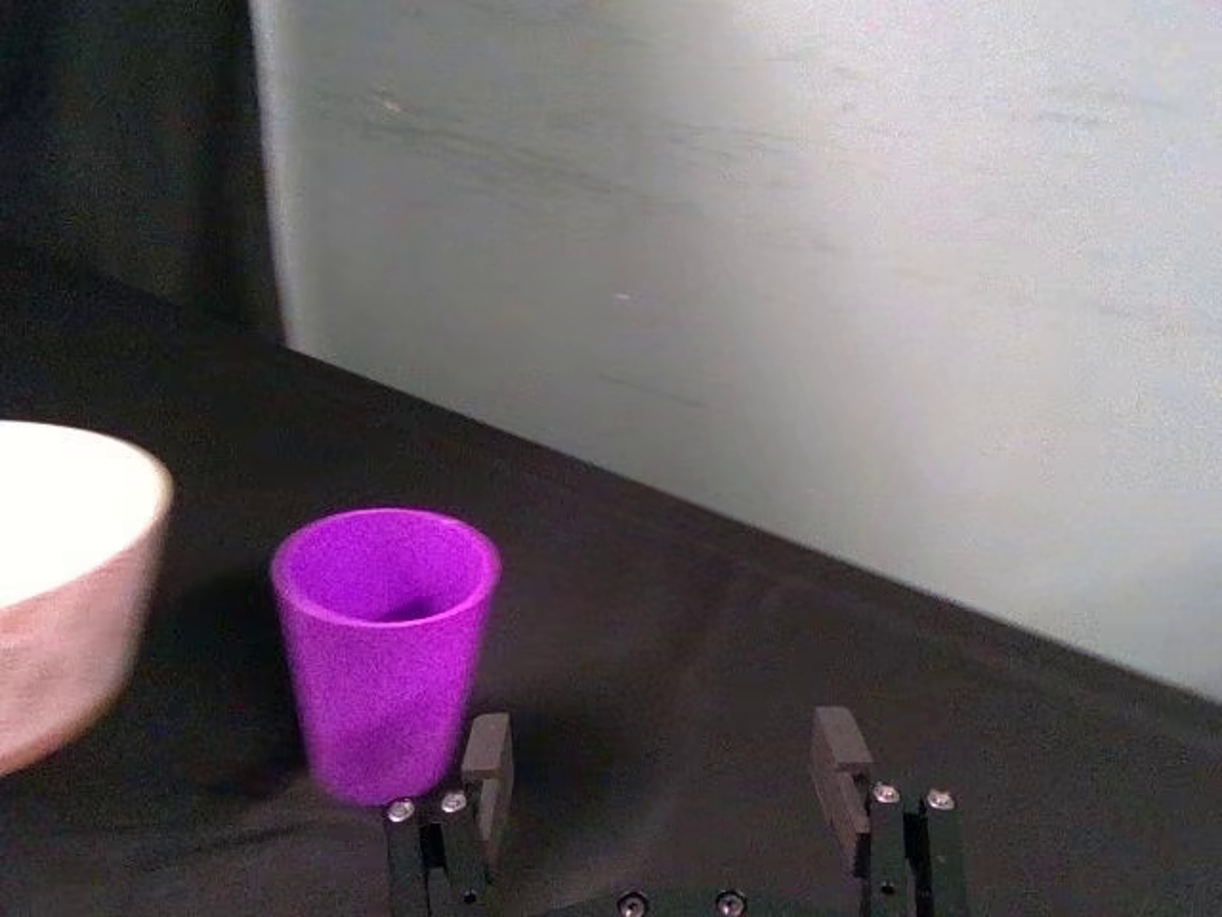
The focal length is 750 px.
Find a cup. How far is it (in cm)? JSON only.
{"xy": [384, 591], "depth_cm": 27.0}
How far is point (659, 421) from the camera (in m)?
0.818
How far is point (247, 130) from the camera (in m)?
0.832
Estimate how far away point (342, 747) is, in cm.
23.7
